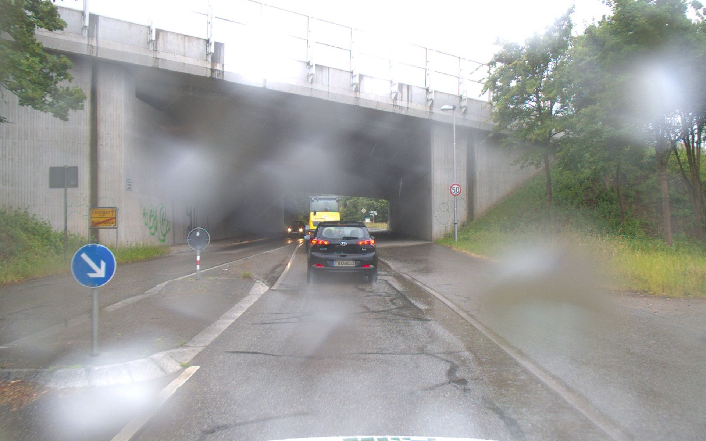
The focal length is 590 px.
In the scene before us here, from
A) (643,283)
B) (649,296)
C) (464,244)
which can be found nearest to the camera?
(649,296)

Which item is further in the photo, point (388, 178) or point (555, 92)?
point (388, 178)

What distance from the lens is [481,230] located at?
28.4 meters

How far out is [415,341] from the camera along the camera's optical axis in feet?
24.7

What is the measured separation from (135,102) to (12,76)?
40.0 ft

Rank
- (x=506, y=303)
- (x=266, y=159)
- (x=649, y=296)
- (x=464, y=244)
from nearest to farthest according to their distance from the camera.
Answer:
(x=506, y=303) → (x=649, y=296) → (x=464, y=244) → (x=266, y=159)

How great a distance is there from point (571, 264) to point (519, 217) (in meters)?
16.9

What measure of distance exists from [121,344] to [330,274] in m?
8.06

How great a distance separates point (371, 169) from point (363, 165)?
6.30 metres

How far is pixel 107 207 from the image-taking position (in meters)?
24.4

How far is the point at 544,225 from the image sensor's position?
30635 millimetres

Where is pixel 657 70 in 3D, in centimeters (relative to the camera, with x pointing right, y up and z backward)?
(866, 406, -1721)

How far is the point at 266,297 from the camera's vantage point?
1180 centimetres

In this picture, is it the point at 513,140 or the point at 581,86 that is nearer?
the point at 581,86

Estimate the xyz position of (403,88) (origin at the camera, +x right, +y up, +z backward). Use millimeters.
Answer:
(2385, 6591, -31950)

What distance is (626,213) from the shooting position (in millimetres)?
30440

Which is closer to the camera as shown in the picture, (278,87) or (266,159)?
(278,87)

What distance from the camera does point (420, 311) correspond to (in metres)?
9.87

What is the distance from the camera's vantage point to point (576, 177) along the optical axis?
34735mm

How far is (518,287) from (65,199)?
1856cm

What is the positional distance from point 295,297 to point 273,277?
4.21 m

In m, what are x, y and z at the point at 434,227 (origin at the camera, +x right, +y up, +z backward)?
(4.36, -0.57, -34.29)

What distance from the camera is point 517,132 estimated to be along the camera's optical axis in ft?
102
